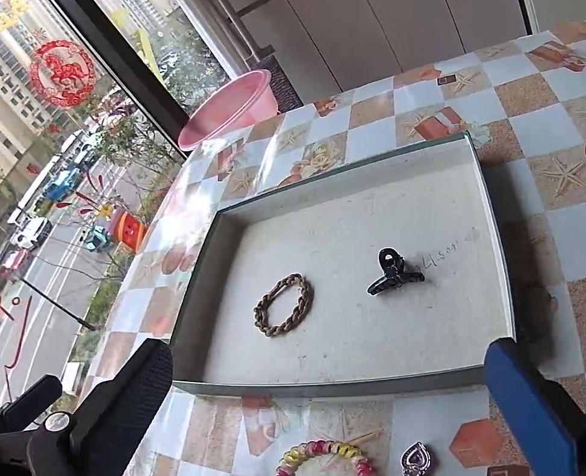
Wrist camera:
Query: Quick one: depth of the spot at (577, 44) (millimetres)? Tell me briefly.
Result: The distance from the camera to the spot at (577, 44) is 322 millimetres.
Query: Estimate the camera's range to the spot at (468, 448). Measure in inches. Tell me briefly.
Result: The spot at (468, 448) sits 7.0 inches from the camera.
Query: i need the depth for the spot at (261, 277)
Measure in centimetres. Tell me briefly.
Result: From the viewpoint of this photo, the spot at (261, 277) is 37.0 centimetres away.
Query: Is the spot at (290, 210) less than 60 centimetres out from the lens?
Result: yes
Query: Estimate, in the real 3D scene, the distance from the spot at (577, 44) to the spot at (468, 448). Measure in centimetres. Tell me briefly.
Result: From the spot at (577, 44) to the spot at (468, 448) it is 48.0 centimetres.
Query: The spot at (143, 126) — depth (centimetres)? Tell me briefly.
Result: The spot at (143, 126) appears at a camera distance of 124.0 centimetres.
